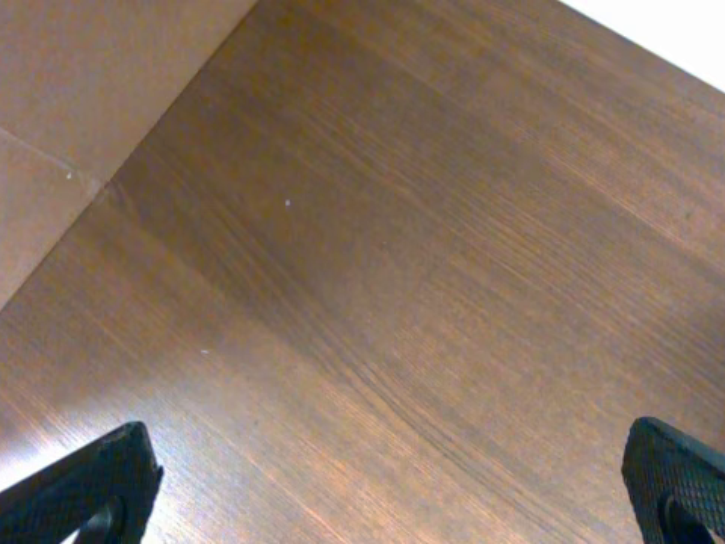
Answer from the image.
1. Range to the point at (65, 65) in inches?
16.1
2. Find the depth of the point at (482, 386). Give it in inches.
16.3
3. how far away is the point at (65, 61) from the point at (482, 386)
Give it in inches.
17.0
